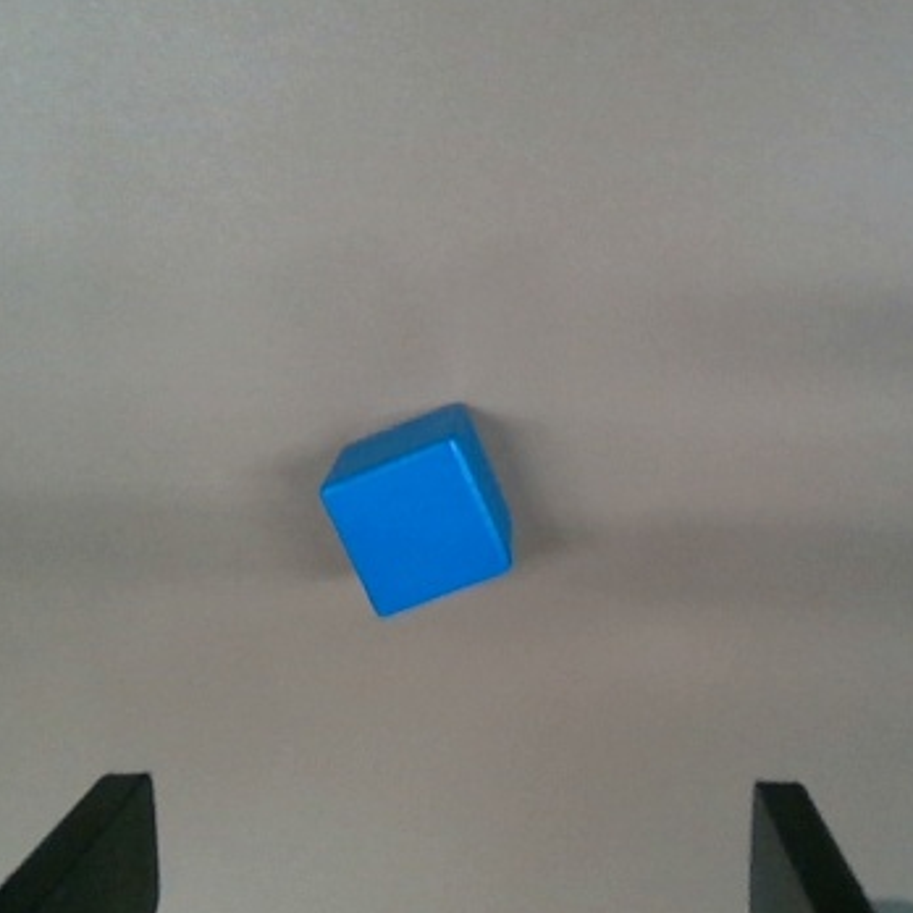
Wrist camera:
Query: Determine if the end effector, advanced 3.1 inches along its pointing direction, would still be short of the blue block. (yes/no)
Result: Yes
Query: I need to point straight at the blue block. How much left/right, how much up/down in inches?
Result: left: 1, up: 1
